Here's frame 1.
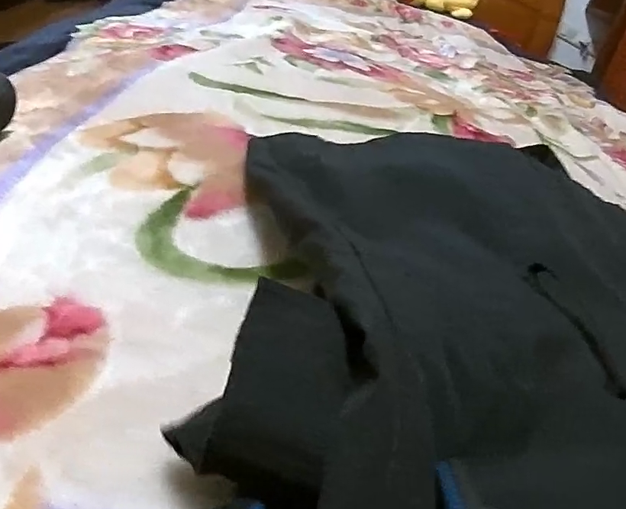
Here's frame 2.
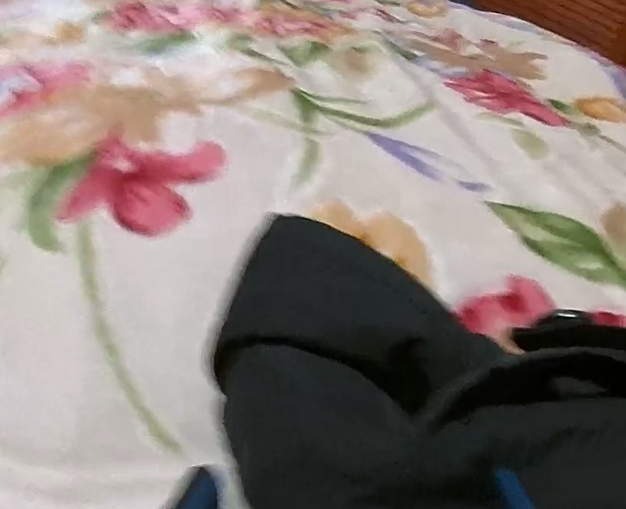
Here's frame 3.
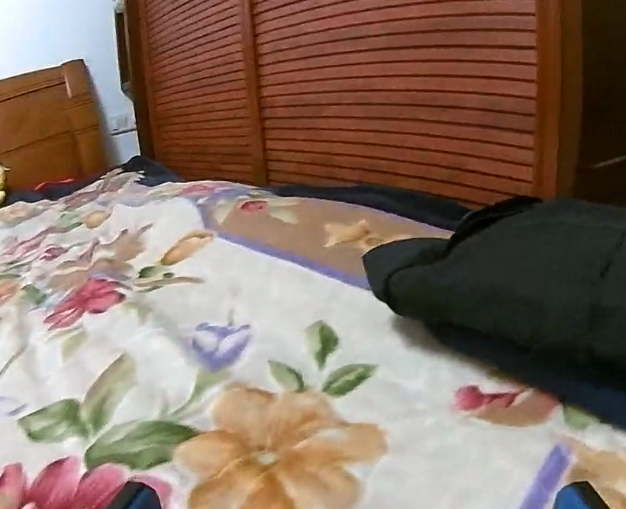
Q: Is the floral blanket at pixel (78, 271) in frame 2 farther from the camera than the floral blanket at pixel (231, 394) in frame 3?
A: no
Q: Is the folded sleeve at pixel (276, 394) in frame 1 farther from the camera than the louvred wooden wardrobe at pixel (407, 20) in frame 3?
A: no
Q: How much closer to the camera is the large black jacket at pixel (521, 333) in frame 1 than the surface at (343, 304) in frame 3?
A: 33.3 cm
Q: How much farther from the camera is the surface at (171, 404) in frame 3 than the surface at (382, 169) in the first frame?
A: 12.7 cm
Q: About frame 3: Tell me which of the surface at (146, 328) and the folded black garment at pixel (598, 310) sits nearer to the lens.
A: the folded black garment at pixel (598, 310)
